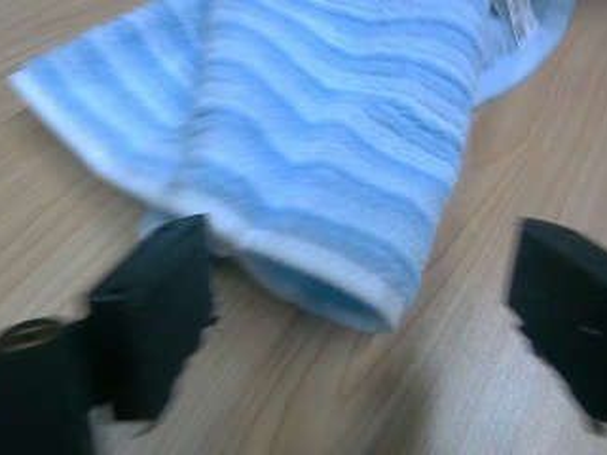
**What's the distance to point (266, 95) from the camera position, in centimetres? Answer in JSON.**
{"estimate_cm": 14.1}

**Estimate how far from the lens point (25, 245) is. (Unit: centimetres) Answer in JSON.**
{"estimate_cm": 14.9}

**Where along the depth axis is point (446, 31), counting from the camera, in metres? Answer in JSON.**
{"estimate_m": 0.145}

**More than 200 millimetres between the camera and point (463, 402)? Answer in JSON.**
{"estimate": false}

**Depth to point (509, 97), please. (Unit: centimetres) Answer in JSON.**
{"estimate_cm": 19.0}

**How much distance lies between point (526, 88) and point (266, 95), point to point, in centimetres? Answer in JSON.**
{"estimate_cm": 13.4}

